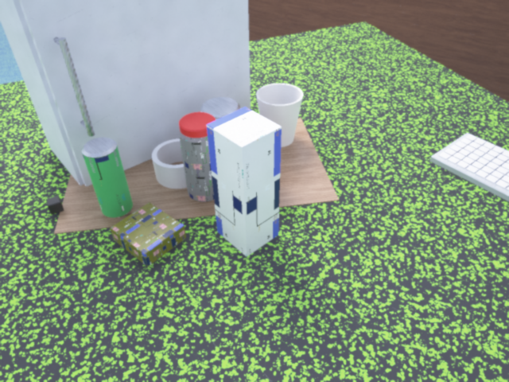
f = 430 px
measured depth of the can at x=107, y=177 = 67.1 cm.
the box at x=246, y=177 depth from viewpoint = 56.5 cm.
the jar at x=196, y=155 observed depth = 68.6 cm.
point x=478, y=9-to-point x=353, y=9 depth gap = 39.8 cm.
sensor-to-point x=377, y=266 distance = 64.5 cm.
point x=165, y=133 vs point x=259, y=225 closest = Point x=259, y=225.
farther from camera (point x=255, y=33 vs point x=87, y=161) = Point x=255, y=33.
